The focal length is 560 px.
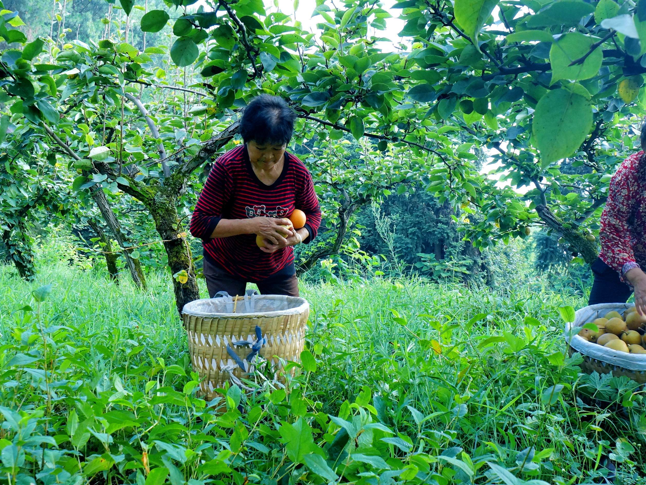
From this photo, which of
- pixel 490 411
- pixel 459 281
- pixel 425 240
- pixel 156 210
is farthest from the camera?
pixel 425 240

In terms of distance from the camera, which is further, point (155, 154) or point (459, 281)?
point (459, 281)

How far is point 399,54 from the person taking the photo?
211cm

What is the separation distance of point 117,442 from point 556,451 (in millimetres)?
1247

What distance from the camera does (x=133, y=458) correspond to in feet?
4.40

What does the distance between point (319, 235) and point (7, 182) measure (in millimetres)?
3663

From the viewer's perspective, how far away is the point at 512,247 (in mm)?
14317

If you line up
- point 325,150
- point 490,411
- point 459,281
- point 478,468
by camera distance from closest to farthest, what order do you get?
point 478,468, point 490,411, point 325,150, point 459,281

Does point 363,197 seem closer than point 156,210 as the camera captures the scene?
No

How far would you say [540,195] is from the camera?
4.35 meters

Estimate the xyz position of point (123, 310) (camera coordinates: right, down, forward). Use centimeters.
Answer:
(-145, 49, 397)

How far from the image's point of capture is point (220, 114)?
2.76 meters

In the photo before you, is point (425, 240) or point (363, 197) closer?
point (363, 197)

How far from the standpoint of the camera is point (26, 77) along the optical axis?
1.51 meters

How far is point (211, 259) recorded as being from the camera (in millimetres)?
2723

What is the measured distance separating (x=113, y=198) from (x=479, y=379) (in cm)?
426

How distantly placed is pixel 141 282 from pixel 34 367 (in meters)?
3.85

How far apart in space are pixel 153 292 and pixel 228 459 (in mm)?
4194

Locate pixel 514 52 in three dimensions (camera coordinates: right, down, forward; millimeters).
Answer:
(439, -439, 1297)

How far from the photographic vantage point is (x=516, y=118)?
2889mm

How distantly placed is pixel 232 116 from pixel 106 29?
3.81 ft

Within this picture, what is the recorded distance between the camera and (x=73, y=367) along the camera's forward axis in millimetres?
1769

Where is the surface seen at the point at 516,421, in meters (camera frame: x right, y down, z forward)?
(0.61, 0.57, 1.84)
